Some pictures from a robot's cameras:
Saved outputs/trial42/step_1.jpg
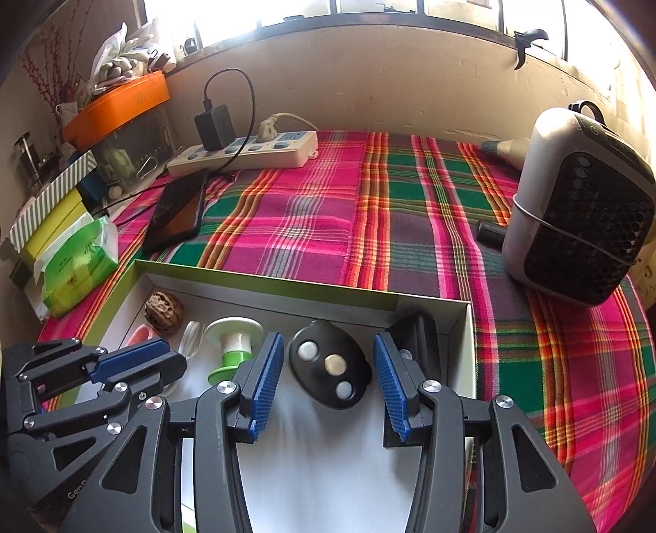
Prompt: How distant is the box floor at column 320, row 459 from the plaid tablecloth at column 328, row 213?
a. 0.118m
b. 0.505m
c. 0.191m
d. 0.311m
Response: c

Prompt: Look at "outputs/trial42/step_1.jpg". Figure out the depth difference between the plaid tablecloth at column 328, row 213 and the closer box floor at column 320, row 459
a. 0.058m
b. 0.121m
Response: b

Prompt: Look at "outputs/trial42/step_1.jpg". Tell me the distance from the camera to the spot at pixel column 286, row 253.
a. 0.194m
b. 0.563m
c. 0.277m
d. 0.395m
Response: a

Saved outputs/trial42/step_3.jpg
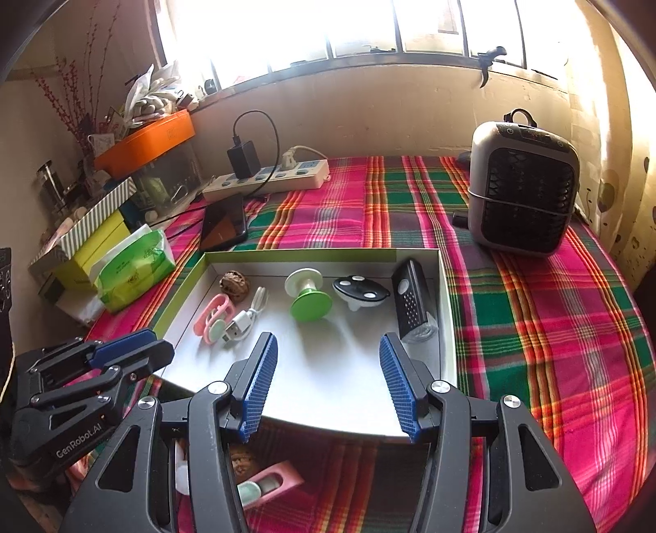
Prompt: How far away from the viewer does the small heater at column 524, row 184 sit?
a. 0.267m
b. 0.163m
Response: b

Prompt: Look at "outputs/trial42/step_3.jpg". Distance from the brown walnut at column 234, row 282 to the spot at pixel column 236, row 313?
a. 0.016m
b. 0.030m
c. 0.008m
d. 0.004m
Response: b

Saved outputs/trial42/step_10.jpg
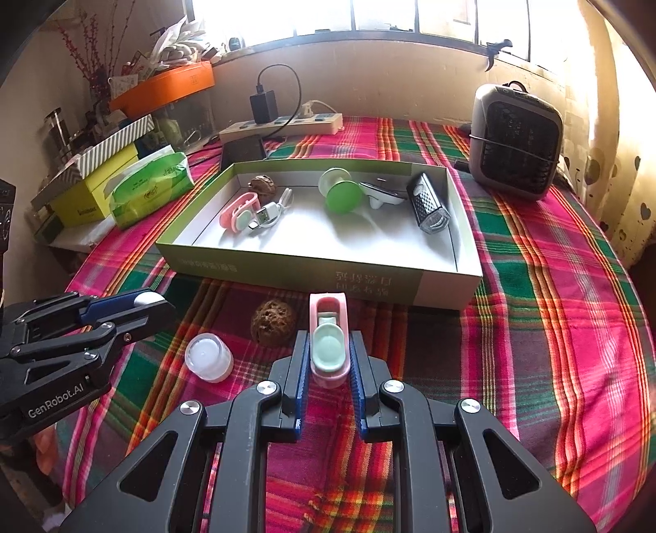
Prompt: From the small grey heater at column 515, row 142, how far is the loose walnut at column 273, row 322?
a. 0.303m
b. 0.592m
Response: a

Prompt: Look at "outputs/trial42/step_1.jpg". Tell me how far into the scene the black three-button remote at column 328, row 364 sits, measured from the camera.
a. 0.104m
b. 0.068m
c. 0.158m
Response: a

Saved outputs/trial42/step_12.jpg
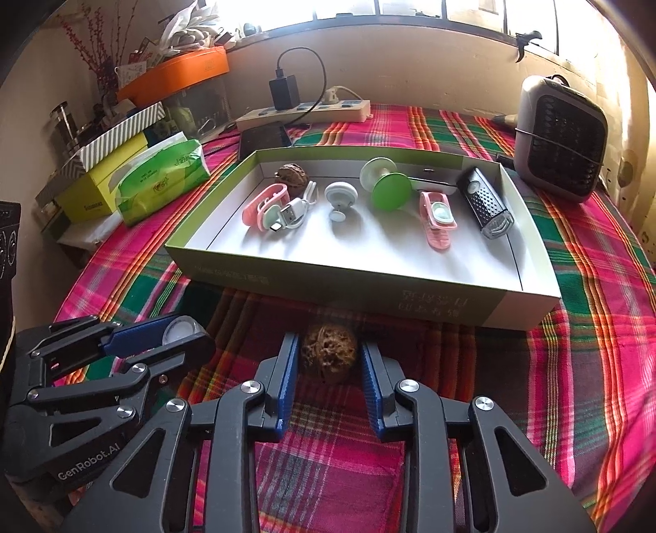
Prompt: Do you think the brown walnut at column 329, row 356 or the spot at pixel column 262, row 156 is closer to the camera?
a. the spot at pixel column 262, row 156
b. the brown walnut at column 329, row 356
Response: b

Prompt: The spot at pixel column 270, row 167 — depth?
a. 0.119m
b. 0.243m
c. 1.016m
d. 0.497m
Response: b

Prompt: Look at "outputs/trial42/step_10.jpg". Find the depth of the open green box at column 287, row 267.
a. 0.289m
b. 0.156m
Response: b

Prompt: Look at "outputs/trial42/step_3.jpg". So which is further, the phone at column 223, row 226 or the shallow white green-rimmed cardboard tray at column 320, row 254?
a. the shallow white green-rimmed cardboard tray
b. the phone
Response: b

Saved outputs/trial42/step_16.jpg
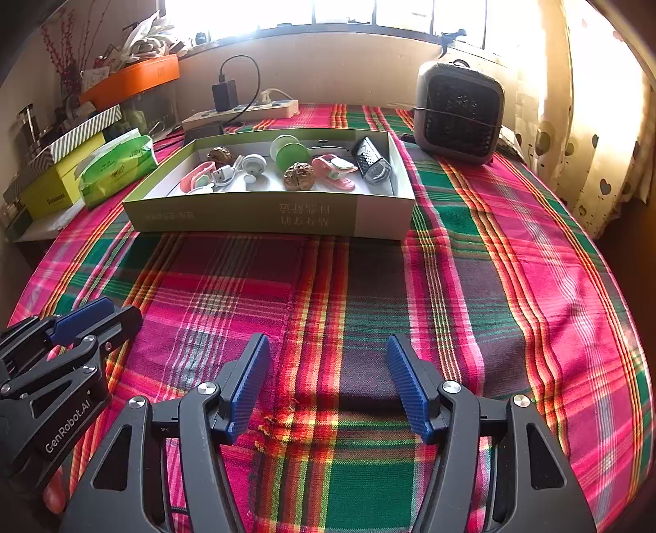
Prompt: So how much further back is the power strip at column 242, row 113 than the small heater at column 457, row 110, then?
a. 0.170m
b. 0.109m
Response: a

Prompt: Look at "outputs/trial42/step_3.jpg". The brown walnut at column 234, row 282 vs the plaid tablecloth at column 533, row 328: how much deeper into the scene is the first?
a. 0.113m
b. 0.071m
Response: b

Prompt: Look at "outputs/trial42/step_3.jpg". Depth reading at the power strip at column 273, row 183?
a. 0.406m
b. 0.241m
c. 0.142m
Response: a

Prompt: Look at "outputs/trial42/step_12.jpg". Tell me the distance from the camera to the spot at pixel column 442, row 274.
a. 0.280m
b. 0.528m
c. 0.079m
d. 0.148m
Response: d

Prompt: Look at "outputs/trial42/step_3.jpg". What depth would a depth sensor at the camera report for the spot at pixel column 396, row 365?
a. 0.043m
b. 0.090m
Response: b

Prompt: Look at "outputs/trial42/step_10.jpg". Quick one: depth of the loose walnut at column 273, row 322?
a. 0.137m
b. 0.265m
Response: a

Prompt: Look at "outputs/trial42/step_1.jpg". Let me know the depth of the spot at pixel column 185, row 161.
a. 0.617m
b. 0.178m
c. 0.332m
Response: c

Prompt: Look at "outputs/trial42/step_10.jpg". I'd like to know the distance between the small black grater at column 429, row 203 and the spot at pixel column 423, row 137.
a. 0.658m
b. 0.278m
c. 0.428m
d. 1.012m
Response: b

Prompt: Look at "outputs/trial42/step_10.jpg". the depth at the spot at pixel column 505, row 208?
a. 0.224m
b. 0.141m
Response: a

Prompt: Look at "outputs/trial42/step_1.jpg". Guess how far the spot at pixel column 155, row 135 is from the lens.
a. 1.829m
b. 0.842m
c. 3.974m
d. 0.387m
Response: d

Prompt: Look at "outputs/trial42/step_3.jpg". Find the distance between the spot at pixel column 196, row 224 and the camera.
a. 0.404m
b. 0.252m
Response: a

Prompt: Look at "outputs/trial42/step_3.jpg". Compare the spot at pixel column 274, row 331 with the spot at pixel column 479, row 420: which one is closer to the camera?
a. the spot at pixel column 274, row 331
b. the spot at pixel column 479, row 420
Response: b

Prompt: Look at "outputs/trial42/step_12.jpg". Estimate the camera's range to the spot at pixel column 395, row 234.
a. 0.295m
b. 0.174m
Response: b

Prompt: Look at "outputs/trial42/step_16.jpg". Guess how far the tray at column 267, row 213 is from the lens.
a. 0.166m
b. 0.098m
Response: a

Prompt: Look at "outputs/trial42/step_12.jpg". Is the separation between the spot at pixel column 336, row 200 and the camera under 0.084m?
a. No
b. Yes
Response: a

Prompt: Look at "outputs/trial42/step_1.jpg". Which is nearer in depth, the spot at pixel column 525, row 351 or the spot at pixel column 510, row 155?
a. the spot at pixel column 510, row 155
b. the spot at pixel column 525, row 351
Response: b

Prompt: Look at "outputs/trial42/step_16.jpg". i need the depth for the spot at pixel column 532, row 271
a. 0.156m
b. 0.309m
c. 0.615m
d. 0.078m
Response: a

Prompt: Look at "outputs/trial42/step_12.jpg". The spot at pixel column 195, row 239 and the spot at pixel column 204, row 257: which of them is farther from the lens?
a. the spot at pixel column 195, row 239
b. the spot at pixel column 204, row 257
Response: a

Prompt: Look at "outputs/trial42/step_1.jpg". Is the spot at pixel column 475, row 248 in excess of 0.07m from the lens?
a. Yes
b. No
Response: a

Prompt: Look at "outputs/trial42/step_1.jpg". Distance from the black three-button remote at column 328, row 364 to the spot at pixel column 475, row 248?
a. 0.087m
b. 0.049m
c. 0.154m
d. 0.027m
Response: c

